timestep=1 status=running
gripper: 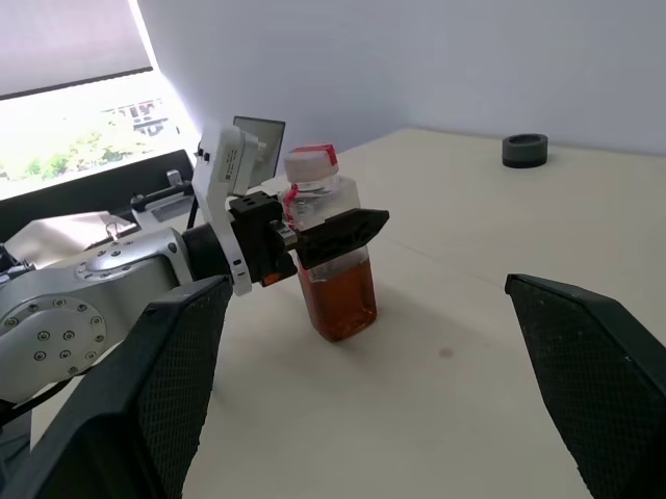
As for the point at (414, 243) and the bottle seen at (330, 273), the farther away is the point at (414, 243).
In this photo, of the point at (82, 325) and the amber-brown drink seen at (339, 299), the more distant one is the amber-brown drink seen at (339, 299).
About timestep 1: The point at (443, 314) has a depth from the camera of 36.0 cm.
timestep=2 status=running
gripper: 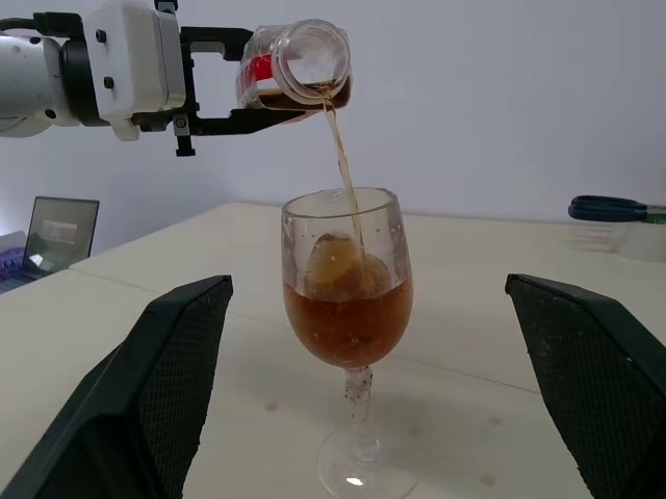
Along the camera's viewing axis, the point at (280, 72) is 19.9 cm out.
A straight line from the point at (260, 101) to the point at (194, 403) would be 18.0 cm long.
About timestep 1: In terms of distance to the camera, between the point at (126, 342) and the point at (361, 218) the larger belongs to the point at (361, 218).
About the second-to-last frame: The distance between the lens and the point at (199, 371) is 7.8 cm.
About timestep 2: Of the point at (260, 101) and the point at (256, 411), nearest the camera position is the point at (260, 101).
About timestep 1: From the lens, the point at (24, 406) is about 23.5 cm away.
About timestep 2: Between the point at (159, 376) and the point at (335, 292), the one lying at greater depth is the point at (335, 292).
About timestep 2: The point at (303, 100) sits 21.0 cm from the camera.
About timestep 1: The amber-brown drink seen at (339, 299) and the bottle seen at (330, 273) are 2.8 cm apart.
